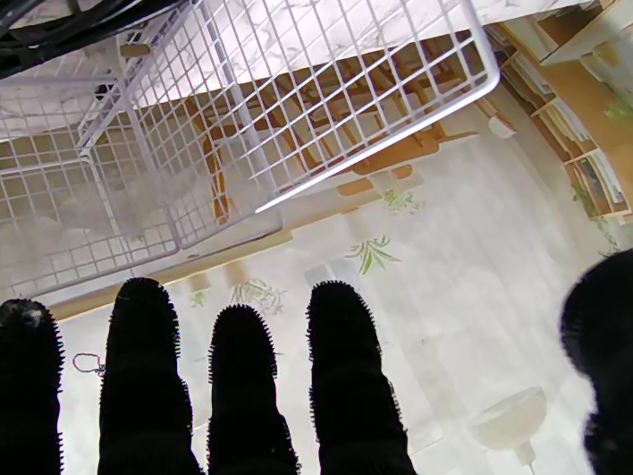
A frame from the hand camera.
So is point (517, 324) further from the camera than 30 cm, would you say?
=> yes
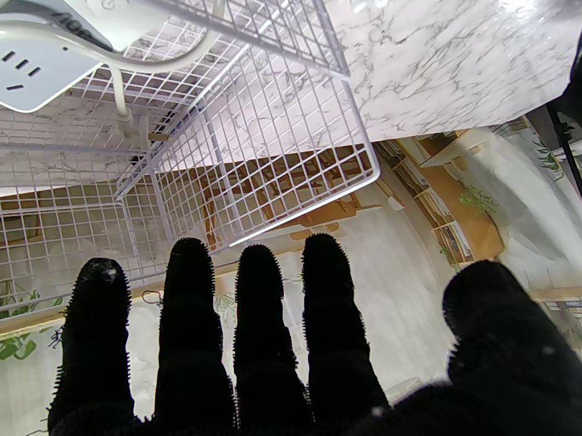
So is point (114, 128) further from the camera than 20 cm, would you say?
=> yes
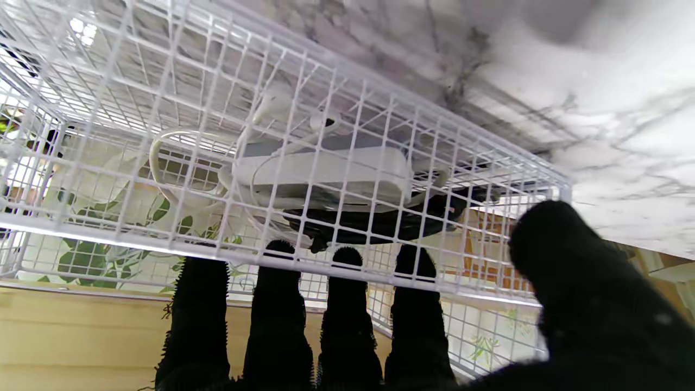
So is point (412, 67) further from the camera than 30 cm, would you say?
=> no
